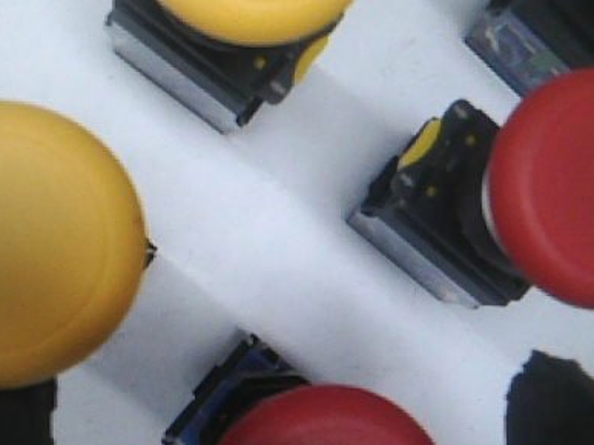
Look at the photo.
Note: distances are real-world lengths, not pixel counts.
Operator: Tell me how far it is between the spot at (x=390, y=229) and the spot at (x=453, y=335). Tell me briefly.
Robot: Somewhere around 43 millimetres.
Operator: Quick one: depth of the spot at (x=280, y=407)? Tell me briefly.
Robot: That's 107 millimetres.
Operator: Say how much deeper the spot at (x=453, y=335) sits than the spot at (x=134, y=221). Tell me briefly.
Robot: It's 89 millimetres farther away.
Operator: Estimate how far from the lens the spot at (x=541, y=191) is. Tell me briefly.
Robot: Roughly 116 millimetres from the viewpoint.
